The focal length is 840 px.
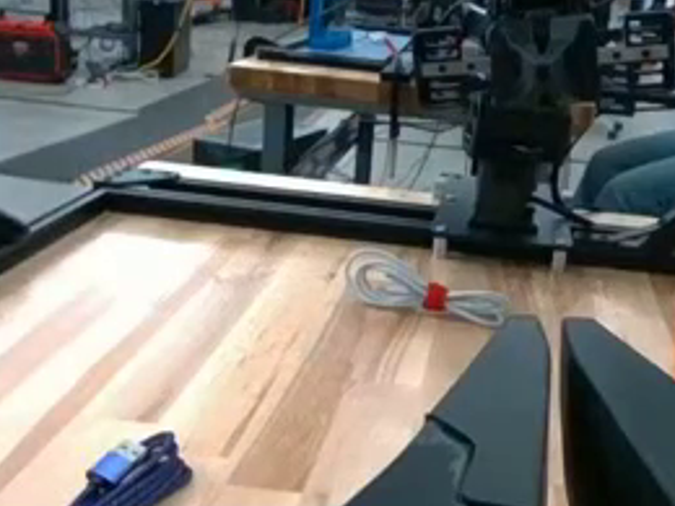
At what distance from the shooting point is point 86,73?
18.594ft

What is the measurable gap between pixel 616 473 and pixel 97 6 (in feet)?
20.016

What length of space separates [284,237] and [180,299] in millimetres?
169

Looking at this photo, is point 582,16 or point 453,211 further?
point 453,211

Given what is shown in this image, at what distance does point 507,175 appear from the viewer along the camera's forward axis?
0.772m

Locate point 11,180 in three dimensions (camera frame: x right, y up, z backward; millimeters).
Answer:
(-1336, 312, -3822)

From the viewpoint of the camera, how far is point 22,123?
4792mm

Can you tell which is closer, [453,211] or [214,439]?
[214,439]

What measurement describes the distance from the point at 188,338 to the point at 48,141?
4.120 m

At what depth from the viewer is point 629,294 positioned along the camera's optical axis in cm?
71.0

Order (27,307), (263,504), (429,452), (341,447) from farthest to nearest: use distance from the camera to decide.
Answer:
(27,307) → (341,447) → (263,504) → (429,452)

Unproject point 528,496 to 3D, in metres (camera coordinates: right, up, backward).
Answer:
(0.014, -0.018, -0.062)

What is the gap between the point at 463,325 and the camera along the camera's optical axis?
0.642 m

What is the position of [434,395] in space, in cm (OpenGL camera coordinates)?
(6.4, -9.1, -54.1)

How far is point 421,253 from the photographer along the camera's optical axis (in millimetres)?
786

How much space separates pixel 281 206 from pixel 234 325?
236mm

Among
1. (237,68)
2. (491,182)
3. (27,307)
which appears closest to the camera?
(27,307)

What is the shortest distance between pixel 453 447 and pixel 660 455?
1.7 cm

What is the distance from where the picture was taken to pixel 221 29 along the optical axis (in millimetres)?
5696

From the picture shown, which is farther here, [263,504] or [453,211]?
[453,211]

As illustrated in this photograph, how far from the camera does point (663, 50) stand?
0.605 m

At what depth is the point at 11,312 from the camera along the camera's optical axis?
63.7 cm

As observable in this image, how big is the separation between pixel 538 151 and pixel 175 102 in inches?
189.06
